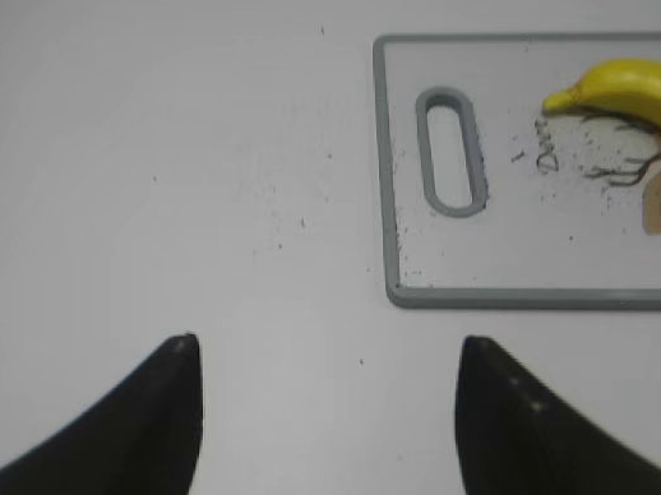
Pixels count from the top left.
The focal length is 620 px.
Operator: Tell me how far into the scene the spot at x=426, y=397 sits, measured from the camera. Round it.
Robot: 0.34 m
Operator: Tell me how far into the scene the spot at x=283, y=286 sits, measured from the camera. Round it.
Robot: 0.37 m
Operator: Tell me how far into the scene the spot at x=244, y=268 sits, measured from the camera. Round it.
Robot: 0.38 m
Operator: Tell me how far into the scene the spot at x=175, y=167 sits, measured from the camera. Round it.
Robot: 0.42 m
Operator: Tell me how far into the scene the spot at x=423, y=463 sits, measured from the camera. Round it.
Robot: 0.32 m
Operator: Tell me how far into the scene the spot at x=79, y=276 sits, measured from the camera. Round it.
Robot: 0.38 m
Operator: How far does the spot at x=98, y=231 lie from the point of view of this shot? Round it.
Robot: 0.39 m
